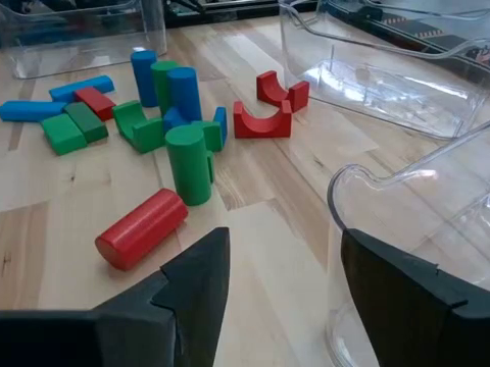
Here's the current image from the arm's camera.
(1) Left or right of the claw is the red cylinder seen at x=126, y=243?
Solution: Left.
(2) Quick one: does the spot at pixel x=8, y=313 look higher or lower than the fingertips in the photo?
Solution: Lower.
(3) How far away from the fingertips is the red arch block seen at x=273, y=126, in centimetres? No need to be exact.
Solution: Roughly 26 centimetres.
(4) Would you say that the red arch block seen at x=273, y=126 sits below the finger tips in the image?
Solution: No.
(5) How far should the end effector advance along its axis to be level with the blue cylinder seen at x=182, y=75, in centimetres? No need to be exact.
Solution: Roughly 26 centimetres.
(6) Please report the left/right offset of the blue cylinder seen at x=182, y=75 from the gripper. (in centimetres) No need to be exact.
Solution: Left: 10 centimetres.
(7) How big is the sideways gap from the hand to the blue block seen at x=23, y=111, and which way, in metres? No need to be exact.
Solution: Left: 0.29 metres.
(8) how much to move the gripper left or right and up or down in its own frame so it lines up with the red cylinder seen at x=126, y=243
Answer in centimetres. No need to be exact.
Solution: Left: 10 centimetres; down: 6 centimetres.
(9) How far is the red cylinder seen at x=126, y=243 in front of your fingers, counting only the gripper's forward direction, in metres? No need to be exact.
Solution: Roughly 0.10 metres.
